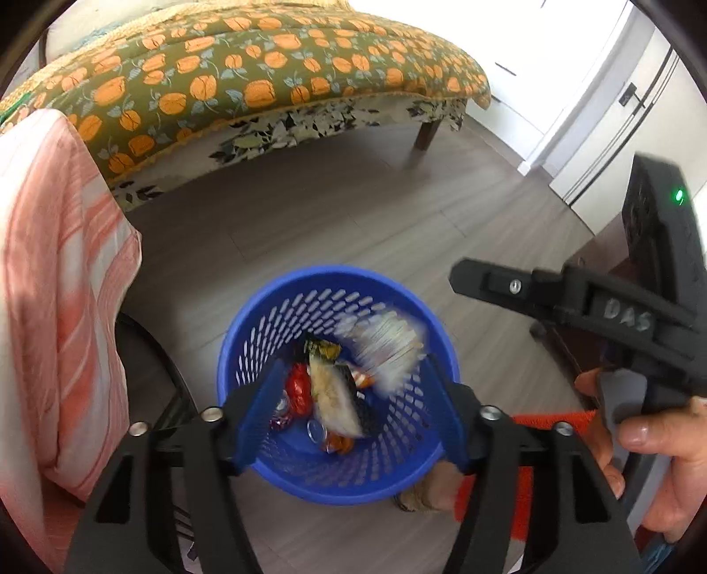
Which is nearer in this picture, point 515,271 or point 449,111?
point 515,271

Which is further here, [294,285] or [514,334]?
[514,334]

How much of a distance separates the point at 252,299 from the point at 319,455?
31.2 centimetres

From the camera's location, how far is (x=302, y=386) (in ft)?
1.308

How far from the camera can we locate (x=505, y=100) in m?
1.050

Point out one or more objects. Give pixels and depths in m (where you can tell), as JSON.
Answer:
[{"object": "bed", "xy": [248, 79], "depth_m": 0.282}, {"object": "pink-and-white striped cloth", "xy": [58, 274]}]

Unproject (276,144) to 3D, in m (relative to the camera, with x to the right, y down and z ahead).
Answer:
(-0.171, -0.341, 0.522)

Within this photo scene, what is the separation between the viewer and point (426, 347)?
32.3cm

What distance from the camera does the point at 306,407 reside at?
0.386m

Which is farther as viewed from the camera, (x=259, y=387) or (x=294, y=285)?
(x=294, y=285)

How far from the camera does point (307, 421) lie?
1.422ft

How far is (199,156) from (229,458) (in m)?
0.538

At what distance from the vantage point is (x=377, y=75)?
0.399 m

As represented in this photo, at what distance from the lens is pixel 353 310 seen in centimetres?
37.5

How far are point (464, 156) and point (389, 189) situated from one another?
613 mm

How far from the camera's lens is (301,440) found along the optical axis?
1.373 ft

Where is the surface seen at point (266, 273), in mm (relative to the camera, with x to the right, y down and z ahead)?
(-187, -49, 567)

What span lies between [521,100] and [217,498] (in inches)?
68.85
